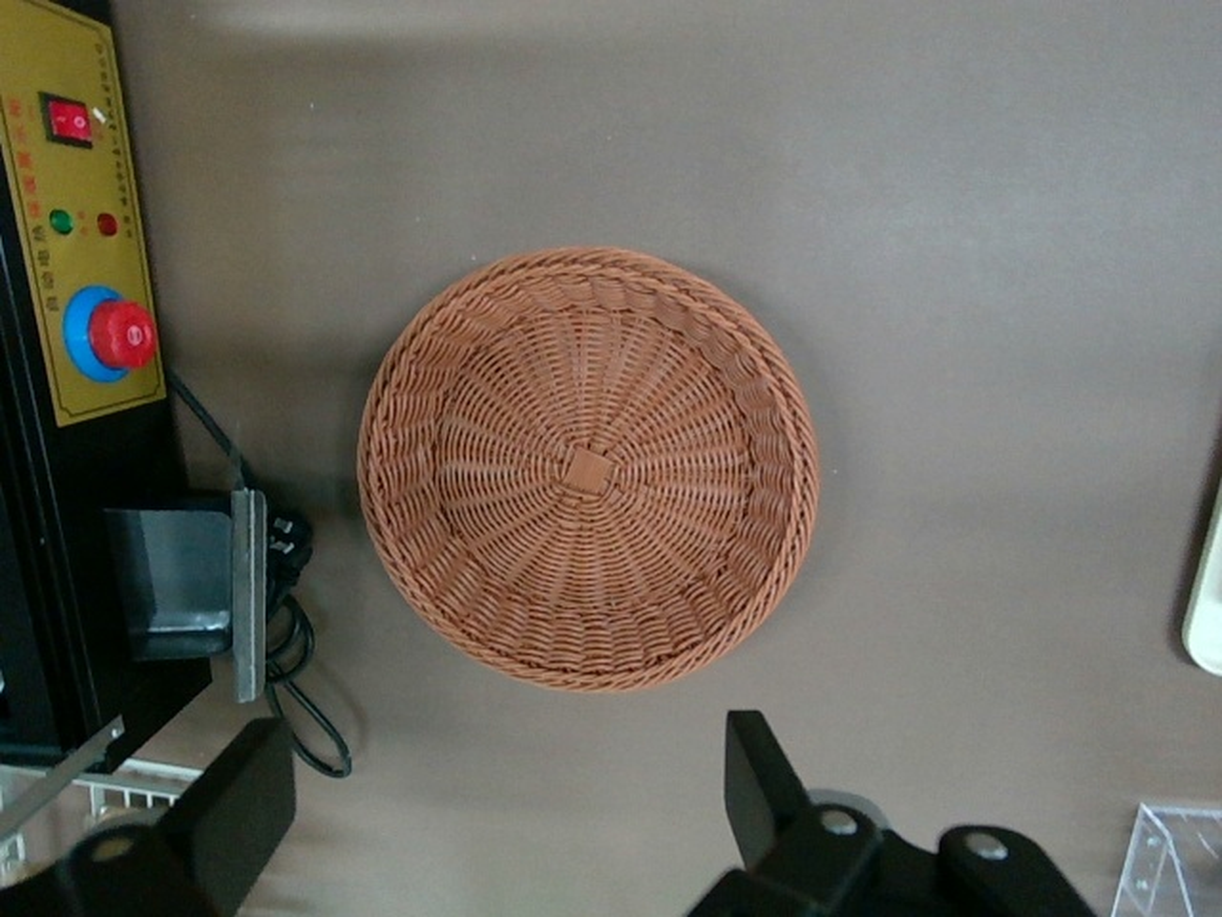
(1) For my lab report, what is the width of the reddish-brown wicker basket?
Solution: around 11.3 in
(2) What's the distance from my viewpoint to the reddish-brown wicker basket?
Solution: around 19.8 in
